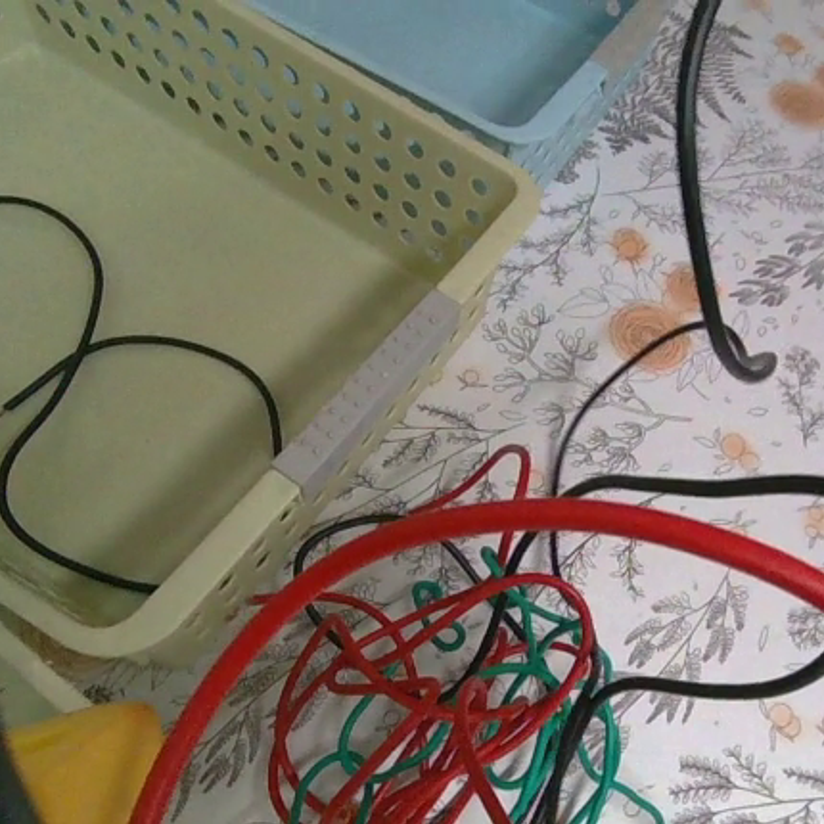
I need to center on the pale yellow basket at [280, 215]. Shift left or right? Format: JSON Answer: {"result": "left"}
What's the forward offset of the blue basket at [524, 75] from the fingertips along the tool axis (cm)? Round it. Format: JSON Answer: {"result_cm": 40}
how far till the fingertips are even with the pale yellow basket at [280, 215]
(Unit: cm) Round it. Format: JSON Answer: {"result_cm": 29}
